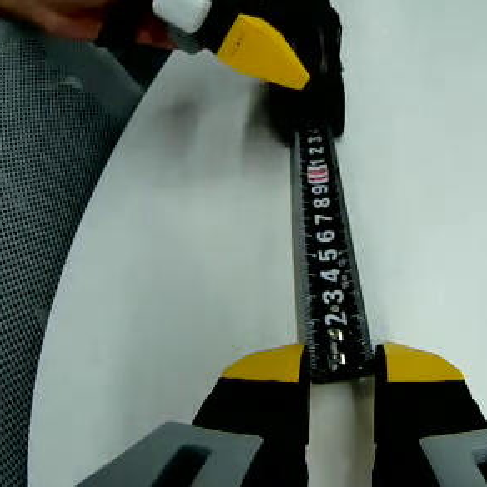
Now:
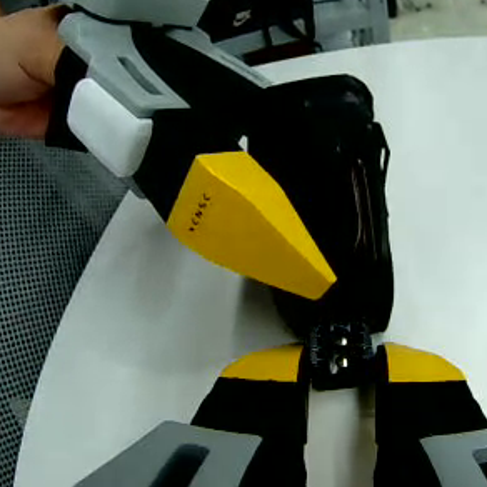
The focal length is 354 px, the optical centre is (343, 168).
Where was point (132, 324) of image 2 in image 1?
[165, 165]
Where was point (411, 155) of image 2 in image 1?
[368, 53]
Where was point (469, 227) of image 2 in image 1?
[406, 92]
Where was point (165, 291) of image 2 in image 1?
[190, 141]
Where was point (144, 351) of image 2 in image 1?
[176, 178]
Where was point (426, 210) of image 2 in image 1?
[376, 83]
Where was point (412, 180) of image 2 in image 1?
[368, 67]
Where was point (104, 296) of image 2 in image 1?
[139, 155]
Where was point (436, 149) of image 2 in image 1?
[387, 49]
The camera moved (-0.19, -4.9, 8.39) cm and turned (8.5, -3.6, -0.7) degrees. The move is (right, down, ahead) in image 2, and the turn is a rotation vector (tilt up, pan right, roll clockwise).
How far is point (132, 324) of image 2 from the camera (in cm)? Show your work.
Same point in image 1: (165, 165)
Lens distortion: too large to triangulate
Depth by eye ≈ 14.3 cm
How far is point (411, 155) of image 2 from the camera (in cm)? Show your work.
Same point in image 1: (368, 53)
Lens distortion: too large to triangulate
Depth by eye ≈ 23.1 cm
